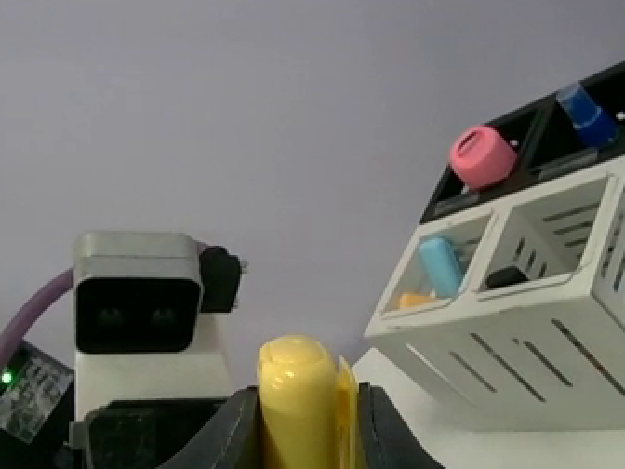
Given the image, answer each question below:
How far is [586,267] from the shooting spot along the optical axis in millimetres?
382

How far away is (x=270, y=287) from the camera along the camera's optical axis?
0.764m

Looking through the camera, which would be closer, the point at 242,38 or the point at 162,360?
the point at 162,360

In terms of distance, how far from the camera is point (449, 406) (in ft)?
1.773

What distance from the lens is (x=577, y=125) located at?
0.489 m

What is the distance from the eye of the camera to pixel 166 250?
25.6cm

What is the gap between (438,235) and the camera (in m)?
0.546

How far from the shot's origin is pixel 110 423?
23.8 cm

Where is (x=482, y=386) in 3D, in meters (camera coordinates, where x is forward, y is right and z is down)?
(0.491, 0.116, 0.104)

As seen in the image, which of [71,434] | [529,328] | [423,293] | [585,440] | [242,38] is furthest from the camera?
[242,38]

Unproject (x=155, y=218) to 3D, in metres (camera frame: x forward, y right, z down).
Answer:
(0.722, -0.151, -0.014)

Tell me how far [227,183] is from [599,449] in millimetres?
424

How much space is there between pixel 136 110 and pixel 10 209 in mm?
150

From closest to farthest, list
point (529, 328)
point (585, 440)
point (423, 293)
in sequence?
point (529, 328) → point (585, 440) → point (423, 293)

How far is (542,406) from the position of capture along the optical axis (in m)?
0.476

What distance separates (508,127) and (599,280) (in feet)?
0.747

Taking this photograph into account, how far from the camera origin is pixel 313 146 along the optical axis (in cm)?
72.9

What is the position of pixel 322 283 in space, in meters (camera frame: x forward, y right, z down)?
(0.771, 0.011, 0.053)

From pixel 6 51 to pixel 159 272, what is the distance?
49.3 cm

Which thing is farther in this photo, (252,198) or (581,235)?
(252,198)

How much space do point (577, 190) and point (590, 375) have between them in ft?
0.366

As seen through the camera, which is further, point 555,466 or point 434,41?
point 434,41

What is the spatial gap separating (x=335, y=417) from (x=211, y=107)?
0.596 meters
